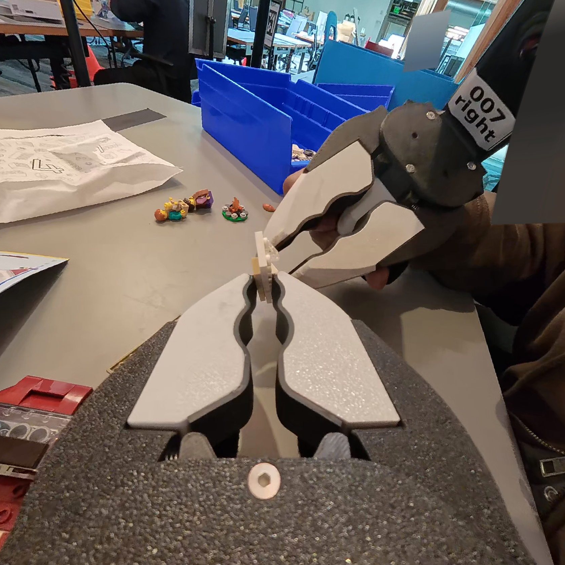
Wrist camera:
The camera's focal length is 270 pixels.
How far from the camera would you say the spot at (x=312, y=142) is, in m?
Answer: 0.580 metres
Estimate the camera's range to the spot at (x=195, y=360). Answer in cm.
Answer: 7.7 centimetres
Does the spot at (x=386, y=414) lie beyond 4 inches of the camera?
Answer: No
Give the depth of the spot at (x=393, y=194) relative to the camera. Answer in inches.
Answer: 7.3 inches
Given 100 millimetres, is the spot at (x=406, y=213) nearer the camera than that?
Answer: No
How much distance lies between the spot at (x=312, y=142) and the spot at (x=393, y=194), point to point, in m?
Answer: 0.457 metres
